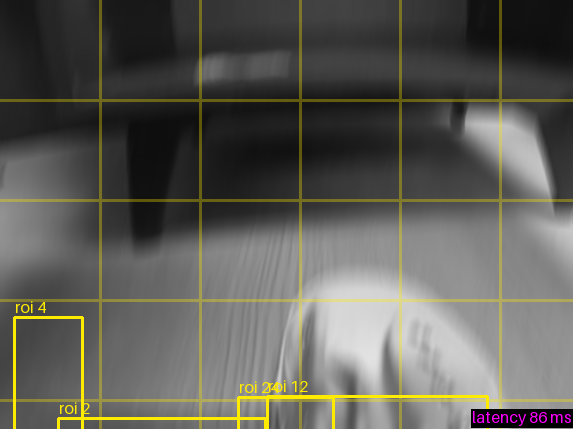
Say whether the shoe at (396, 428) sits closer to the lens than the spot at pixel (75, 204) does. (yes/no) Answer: yes
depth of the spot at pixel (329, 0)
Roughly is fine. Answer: 47 cm
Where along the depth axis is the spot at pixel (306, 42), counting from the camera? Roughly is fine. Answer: 39 cm
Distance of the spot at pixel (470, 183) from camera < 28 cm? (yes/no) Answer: no
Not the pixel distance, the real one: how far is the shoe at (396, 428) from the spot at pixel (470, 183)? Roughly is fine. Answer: 32 cm
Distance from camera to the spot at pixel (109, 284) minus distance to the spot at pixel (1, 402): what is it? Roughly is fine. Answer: 9 cm
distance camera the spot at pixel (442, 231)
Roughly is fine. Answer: 31 cm
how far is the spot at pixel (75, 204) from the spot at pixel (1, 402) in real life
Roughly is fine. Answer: 25 cm
